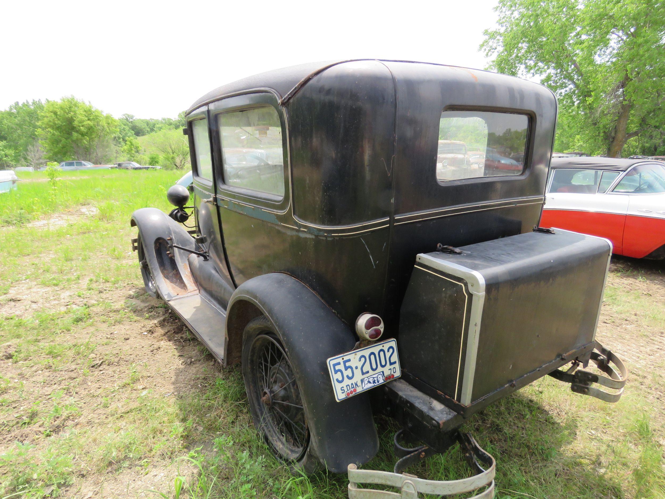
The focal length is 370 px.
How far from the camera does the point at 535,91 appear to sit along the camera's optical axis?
2.20m

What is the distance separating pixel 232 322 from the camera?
232 cm

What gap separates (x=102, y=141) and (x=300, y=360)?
57.8 m

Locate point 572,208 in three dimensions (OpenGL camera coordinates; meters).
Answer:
(3.53, 0.60, -5.49)

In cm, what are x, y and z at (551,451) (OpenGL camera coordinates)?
(126, -116, -214)

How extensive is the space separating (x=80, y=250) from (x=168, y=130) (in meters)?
58.9

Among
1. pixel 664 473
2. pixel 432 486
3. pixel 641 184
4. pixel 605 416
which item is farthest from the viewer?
pixel 641 184

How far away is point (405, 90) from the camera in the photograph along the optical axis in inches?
65.4

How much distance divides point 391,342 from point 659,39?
54.8 ft

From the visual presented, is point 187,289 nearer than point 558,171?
Yes

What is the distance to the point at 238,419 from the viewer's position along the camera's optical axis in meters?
2.41

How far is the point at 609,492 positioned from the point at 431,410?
3.82 ft

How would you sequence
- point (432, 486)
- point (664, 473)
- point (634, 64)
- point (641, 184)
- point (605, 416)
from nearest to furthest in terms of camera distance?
point (432, 486) → point (664, 473) → point (605, 416) → point (641, 184) → point (634, 64)

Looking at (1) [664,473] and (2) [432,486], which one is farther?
(1) [664,473]

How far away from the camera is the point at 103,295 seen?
4.38 m

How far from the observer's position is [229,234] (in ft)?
9.11

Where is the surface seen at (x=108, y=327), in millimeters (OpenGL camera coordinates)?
(-2200, -763, -3658)

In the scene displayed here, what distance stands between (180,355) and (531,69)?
20.7 metres

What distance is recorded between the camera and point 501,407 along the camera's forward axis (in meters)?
2.49

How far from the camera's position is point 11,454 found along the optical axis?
6.86 ft

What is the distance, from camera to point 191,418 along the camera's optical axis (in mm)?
2438

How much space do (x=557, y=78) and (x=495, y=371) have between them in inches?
781
